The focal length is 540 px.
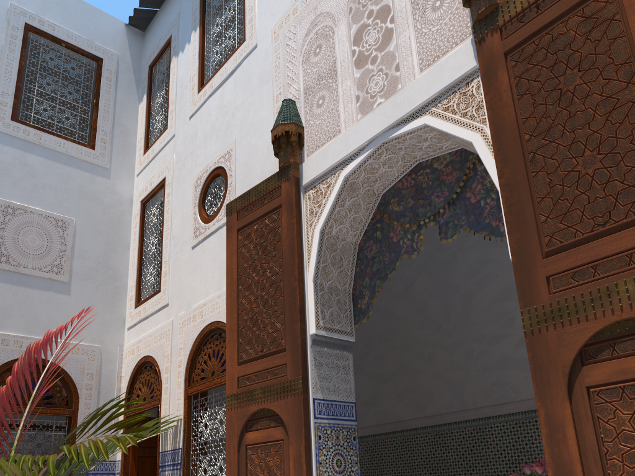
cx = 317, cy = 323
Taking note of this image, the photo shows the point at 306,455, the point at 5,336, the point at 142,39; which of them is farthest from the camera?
the point at 142,39

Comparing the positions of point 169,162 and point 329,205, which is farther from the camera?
point 169,162

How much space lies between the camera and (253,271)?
9.45 feet

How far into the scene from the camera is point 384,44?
2.51 m

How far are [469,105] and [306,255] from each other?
1.02 metres

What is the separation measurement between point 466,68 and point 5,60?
12.9 feet

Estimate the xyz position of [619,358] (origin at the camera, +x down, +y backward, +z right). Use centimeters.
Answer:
(9, -147, 82)

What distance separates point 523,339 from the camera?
167 inches

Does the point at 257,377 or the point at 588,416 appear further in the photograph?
the point at 257,377

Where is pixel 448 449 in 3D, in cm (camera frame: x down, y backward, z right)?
(107, -460, 111)

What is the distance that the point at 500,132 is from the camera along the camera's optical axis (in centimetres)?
186

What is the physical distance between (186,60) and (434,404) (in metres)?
3.53

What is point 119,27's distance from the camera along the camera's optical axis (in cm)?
514

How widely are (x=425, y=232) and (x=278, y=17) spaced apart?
2468 mm

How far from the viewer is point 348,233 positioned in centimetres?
274

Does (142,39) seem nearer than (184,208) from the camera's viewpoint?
No

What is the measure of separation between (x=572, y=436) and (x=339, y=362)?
129 centimetres

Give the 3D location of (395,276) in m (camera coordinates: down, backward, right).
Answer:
(-0.47, -5.38, 0.78)

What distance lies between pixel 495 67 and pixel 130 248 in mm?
3500

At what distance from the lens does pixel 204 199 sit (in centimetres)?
373

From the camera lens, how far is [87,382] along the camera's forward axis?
13.4 feet

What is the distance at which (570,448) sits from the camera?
4.95 ft

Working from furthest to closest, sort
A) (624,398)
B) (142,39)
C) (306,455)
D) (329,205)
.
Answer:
(142,39)
(329,205)
(306,455)
(624,398)
